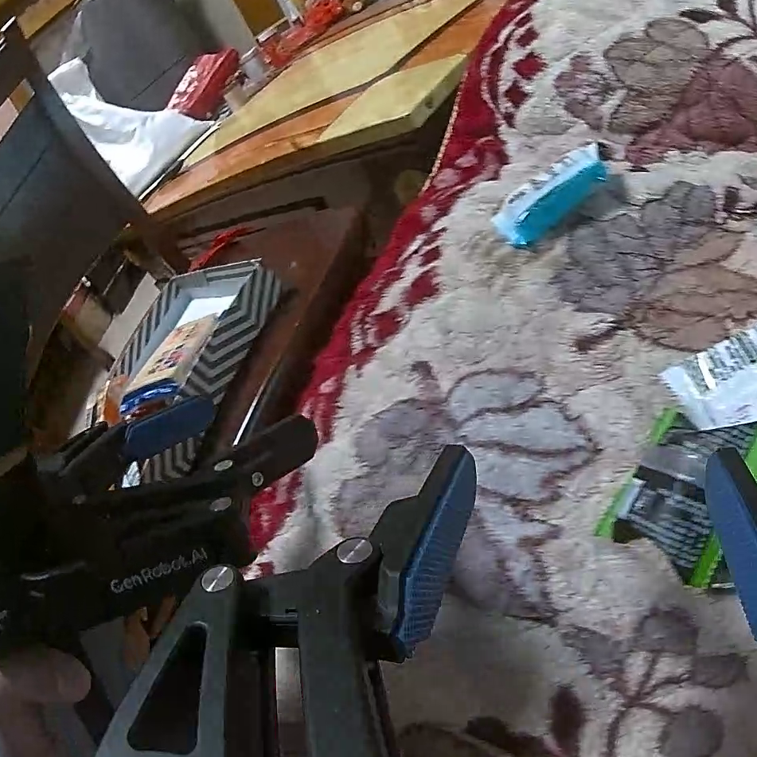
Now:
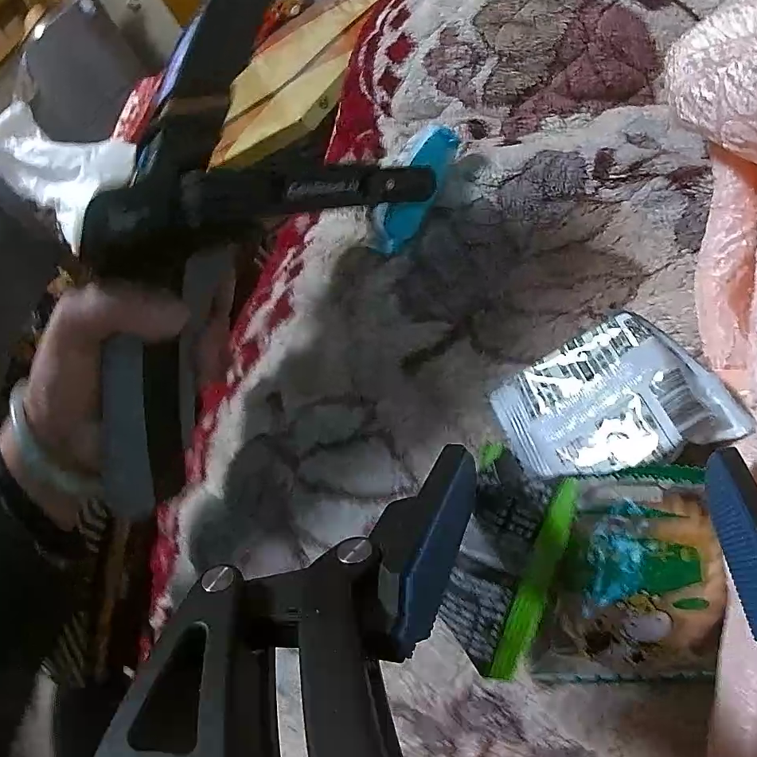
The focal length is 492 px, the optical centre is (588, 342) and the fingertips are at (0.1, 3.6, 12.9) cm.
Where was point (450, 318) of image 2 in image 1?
[612, 311]
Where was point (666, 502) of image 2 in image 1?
out of view
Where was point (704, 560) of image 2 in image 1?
out of view
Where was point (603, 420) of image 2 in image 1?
out of view
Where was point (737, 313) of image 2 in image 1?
out of view
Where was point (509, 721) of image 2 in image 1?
[689, 630]
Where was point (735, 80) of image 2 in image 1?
out of view
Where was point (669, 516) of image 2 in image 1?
out of view
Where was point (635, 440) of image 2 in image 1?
out of view
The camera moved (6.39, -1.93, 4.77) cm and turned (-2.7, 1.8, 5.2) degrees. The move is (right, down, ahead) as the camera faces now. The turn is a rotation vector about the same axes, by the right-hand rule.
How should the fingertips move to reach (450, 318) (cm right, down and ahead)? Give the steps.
In image 1: (612, 311)
Lens distortion: small
Without the rotation = (612, 311) rotated by (2.7, -1.8, -5.2) degrees = (593, 286)
Parallax in x = 593 - 450 = 143 px
Pixels from centre = 593 - 588 = 5 px
Depth = (focal length * move right - pixels from centre * move ahead) / parallax = (492 * 6.39 - 5 * 4.77) / 143 = (3143.88 - 23.85) / 143 = 3120.03 / 143 = 21.8 cm
Right of the camera ~ -6.3 cm
Down from the camera ~ -1.1 cm
From the fingertips = (right, down, depth) - fingertips = (-6.3, -1.1, 21.8) - (0.1, 3.6, 12.9) = (-6.4, -4.7, 8.9) cm
Is that point where the fingertips would close? no
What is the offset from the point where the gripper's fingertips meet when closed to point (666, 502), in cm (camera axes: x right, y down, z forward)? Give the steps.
In image 1: out of view, so can't triangulate
Depth ~ 13.3 cm
Right of the camera ~ 2.2 cm
Down from the camera ~ 4.5 cm
From the fingertips = (right, down, depth) - fingertips = (2.2, 4.5, 13.3) - (0.1, 3.6, 12.9) = (2.1, 0.9, 0.4) cm
Is that point where the fingertips would close? maybe
